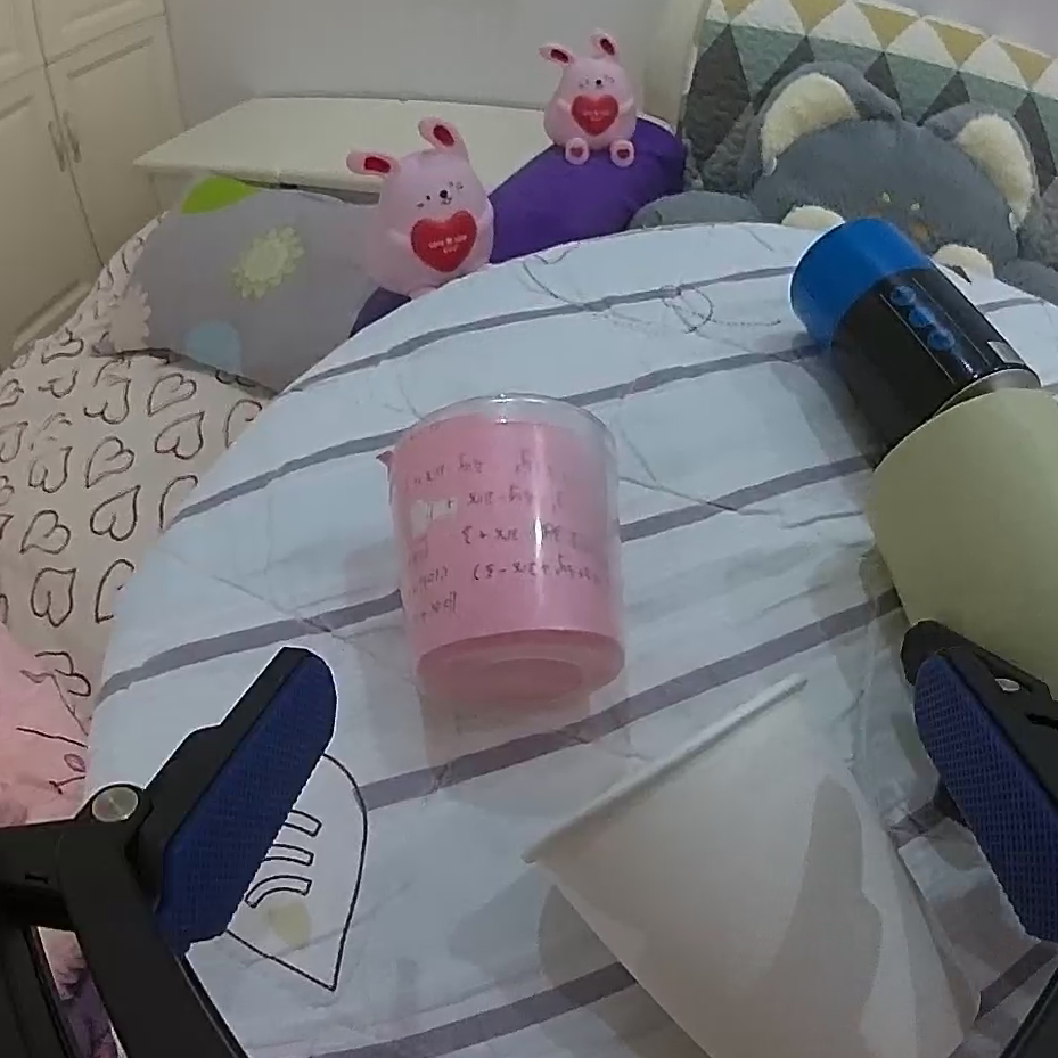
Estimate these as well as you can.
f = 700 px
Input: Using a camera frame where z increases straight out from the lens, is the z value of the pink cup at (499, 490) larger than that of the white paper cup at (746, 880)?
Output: Yes.
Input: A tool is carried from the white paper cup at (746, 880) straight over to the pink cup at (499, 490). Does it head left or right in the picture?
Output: Left.
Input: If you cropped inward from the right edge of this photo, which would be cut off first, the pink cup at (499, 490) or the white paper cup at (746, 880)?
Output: The white paper cup.
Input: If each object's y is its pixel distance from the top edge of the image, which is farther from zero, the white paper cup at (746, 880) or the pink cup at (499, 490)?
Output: The white paper cup.
